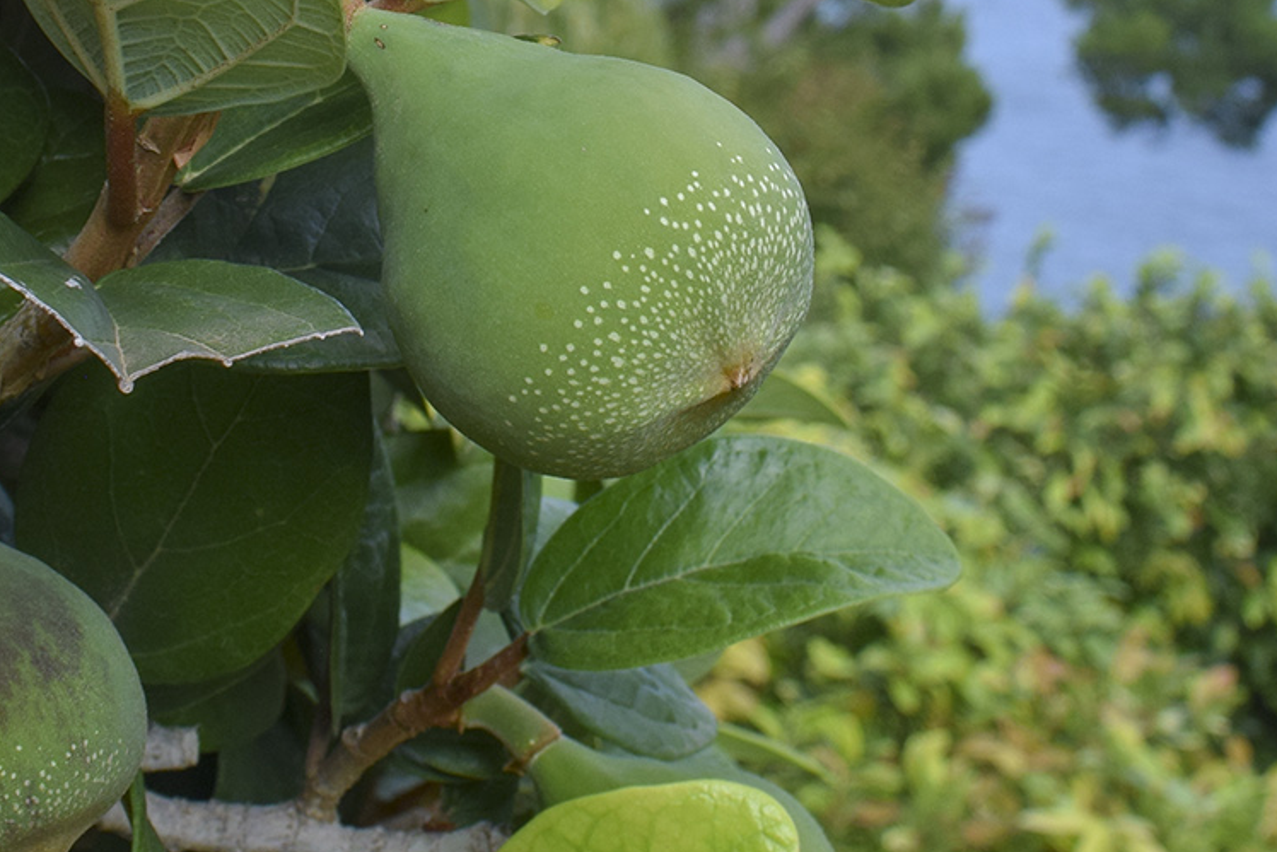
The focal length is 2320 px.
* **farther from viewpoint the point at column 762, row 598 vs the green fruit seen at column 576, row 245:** the point at column 762, row 598
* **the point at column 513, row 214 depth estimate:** 24.1 cm
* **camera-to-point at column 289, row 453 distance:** 31.8 cm
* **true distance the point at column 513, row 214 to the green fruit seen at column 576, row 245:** 0.7 cm
